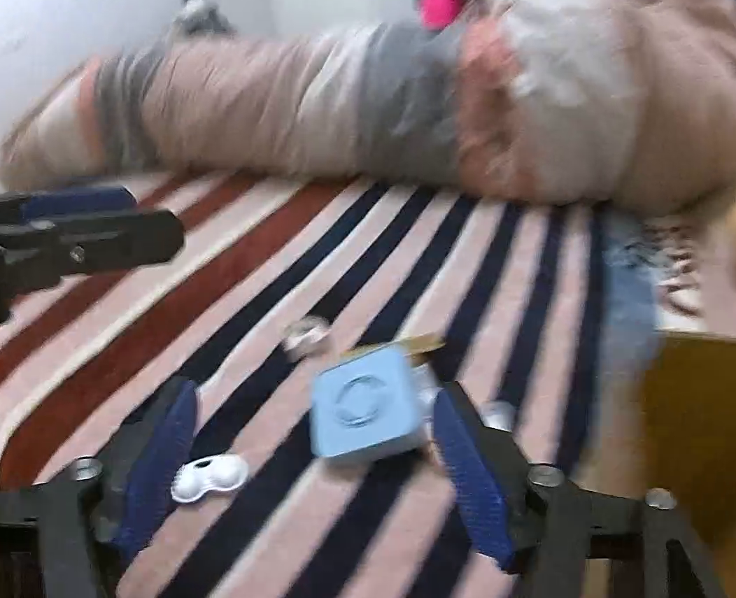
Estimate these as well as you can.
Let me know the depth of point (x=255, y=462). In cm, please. approx. 31.1 centimetres
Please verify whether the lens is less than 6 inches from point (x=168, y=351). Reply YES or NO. NO
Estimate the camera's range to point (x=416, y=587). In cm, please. approx. 23.2 centimetres
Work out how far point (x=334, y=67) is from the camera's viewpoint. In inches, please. approx. 22.6 inches
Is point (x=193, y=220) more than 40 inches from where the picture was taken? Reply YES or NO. NO
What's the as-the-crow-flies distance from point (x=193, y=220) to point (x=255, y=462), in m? approx. 0.429 metres
